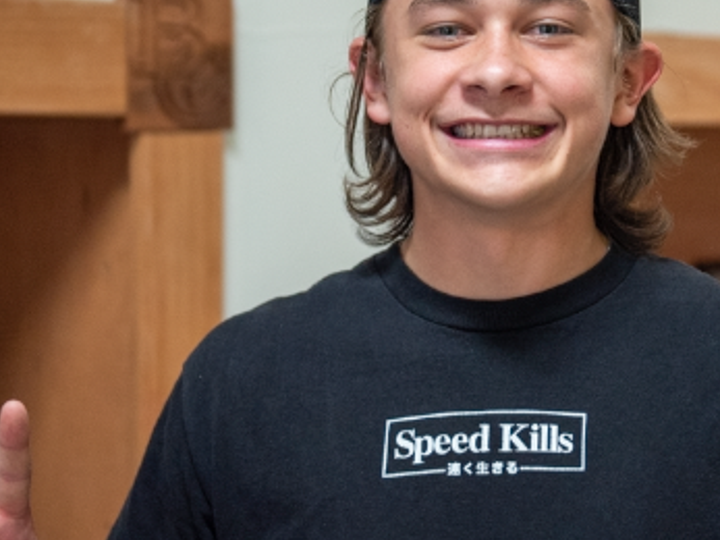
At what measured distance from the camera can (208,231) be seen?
154 cm

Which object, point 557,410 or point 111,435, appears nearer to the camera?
point 557,410

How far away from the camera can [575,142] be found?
110 centimetres

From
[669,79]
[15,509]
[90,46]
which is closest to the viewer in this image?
[15,509]

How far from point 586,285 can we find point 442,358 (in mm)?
113

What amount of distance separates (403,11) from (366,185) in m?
0.20

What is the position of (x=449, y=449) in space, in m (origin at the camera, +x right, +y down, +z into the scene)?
(0.06, 0.12, 1.09)

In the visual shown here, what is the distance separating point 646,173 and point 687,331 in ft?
0.54

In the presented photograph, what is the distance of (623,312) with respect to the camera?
3.73ft

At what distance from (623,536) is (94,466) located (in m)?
0.67

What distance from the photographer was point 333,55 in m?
1.61

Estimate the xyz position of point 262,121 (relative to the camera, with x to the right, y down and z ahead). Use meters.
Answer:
(-0.09, -0.14, 1.57)

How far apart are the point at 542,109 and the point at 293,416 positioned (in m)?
0.27

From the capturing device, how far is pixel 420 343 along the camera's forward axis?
1.14m

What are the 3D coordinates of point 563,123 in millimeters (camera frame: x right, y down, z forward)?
(138, -99, 1099)

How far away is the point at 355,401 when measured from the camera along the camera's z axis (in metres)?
1.13

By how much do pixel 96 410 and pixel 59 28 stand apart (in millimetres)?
369

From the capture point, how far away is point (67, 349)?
5.27 ft

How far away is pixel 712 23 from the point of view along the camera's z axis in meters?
1.86

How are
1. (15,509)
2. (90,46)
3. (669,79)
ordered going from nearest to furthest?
(15,509)
(90,46)
(669,79)

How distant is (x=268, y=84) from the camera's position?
5.15 ft

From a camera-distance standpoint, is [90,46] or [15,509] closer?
[15,509]

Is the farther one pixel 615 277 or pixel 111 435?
pixel 111 435
